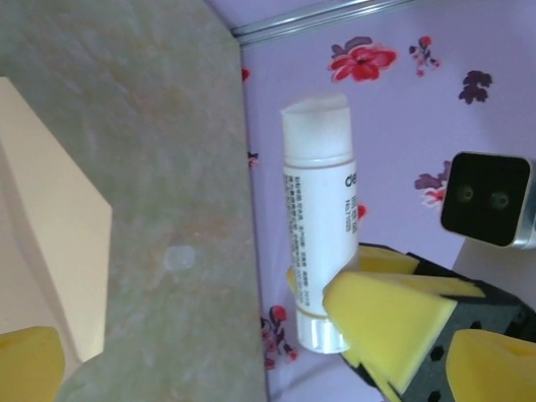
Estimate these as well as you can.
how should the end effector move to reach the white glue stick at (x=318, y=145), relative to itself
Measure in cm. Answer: Right: 2.0 cm / up: 2.5 cm / forward: 5.1 cm
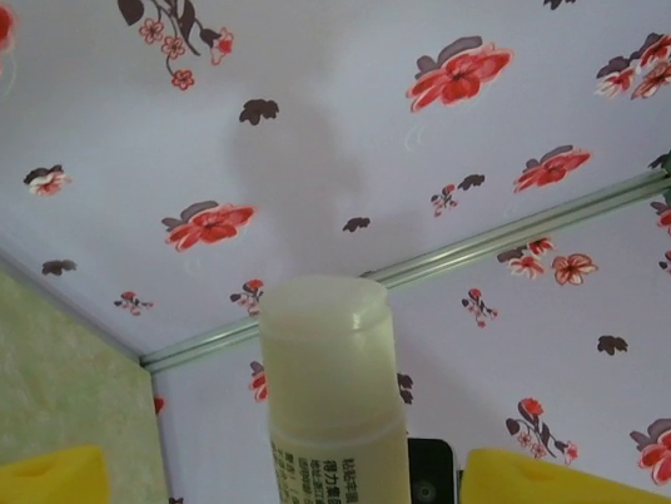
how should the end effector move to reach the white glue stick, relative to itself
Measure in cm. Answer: Right: 0.9 cm / up: 1.4 cm / back: 0.6 cm
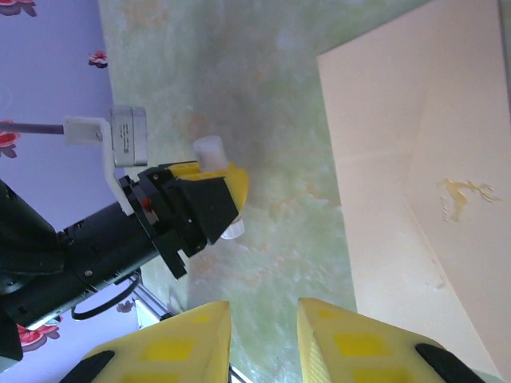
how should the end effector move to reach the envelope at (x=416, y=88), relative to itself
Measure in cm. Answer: Right: 9.4 cm / up: 5.1 cm / forward: 12.6 cm
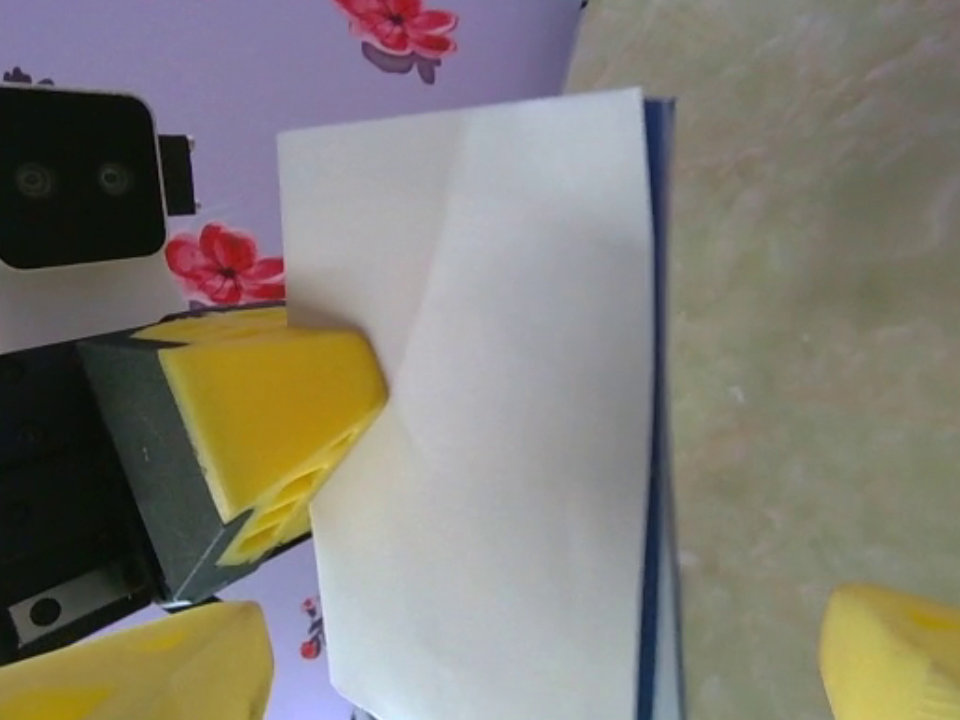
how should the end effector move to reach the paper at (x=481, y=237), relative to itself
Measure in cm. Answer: Left: 1.0 cm / up: 3.9 cm / forward: 4.3 cm
